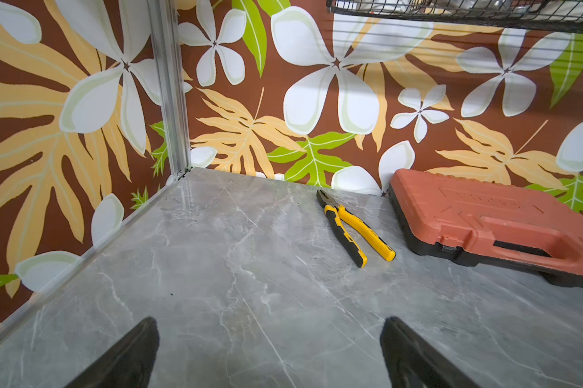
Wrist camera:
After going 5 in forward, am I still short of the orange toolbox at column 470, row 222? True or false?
True.
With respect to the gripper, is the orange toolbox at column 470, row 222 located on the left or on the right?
right
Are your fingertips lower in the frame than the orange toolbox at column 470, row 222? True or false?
True.
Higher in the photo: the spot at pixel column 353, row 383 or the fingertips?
The fingertips.
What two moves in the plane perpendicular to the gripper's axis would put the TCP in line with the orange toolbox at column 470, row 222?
10.8 in right and 3.0 in down.
